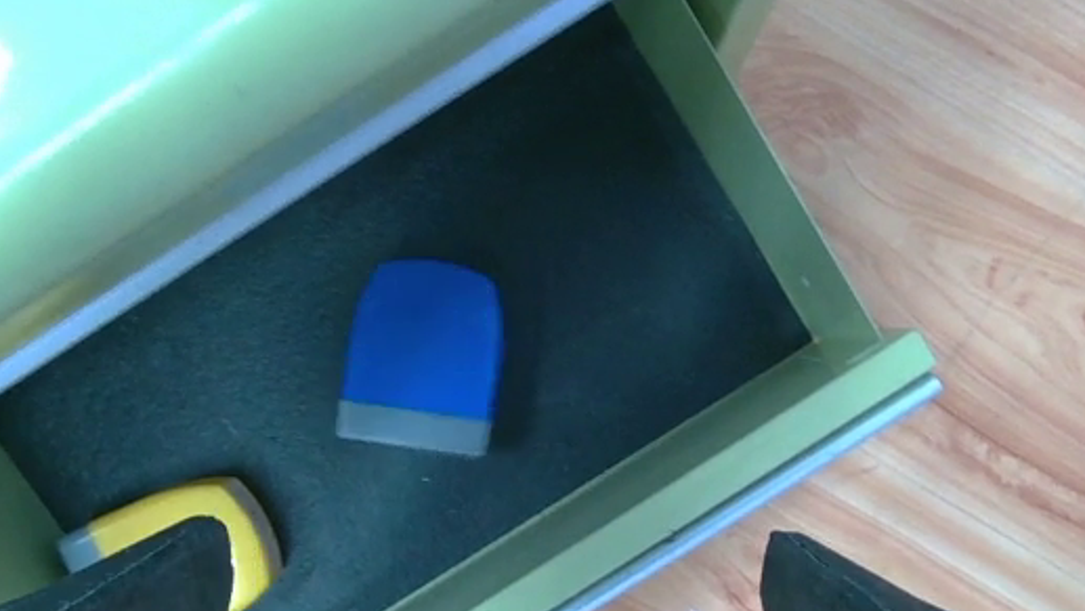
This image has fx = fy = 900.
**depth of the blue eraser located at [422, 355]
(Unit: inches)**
About 9.9 in from the camera.

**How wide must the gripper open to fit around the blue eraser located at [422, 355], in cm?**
4.2 cm

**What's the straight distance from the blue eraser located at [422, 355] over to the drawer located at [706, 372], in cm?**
Approximately 8.7 cm.

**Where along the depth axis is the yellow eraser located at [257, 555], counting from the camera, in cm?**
Estimated at 26.4 cm.

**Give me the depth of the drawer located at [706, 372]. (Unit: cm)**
About 27.5 cm.

